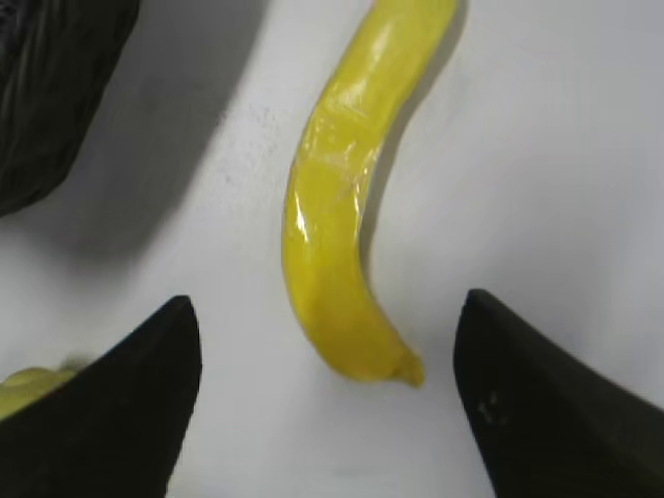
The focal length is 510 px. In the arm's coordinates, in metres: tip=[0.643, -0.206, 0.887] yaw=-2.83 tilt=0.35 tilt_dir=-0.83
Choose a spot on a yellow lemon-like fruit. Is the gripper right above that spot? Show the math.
Yellow lemon-like fruit: at (26, 389)
Going straight down, the gripper lands at: (356, 273)
Gap right in the picture ≈ -0.136 m
Gap up in the picture ≈ -0.050 m
Picture right, in the arm's axes = (cos(yaw), sin(yaw)) = (cos(-2.83), sin(-2.83)) = (-0.952, -0.307)
Picture up, in the arm's axes = (-sin(yaw), cos(yaw)) = (0.307, -0.952)
Move = gap right * picture right + gap up * picture up = -0.136 * (-0.952, -0.307) + (-0.050) * (0.307, -0.952) = (0.114, 0.089) m
Goal = tip + move = (0.643, -0.206) + (0.114, 0.089) = (0.757, -0.117) m
Distance to move = sqrt(0.114^2 + 0.089^2) = 0.145 m
Lined up (within 0.02 m)? 0.145 >= 0.02, so no
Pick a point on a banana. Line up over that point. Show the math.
Banana: at (332, 229)
Going straight down, the gripper lands at: (356, 273)
Gap right in the picture ≈ -0.009 m
Gap up in the picture ≈ 0.018 m
Picture right, in the arm's axes = (cos(yaw), sin(yaw)) = (cos(-2.83), sin(-2.83)) = (-0.952, -0.307)
Picture up, in the arm's axes = (-sin(yaw), cos(yaw)) = (0.307, -0.952)
Move = gap right * picture right + gap up * picture up = -0.009 * (-0.952, -0.307) + 0.018 * (0.307, -0.952) = (0.014, -0.014) m
Goal = tip + move = (0.643, -0.206) + (0.014, -0.014) = (0.657, -0.220) m
Distance to move = sqrt(0.014^2 + (-0.014)^2) = 0.01980 m
Lined up to begin with (within 0.02 m)? 0.01980 < 0.02, so yes
